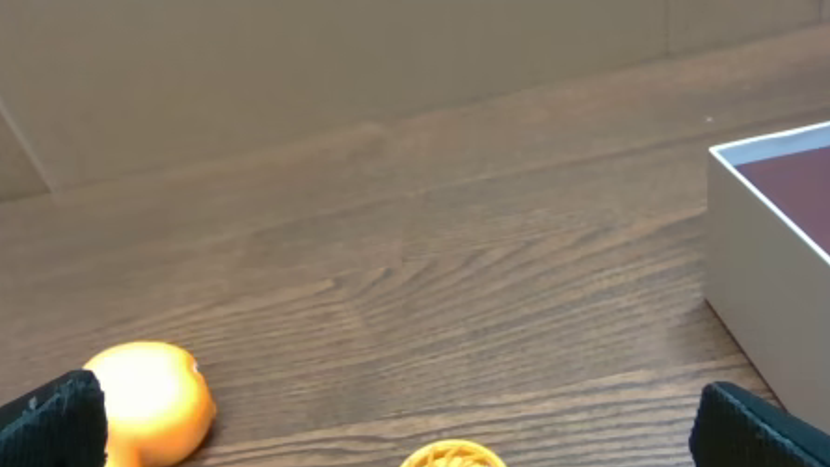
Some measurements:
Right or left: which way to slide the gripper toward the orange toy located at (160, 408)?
left

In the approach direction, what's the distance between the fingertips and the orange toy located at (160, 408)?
135 millimetres

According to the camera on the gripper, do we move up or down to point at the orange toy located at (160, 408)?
down

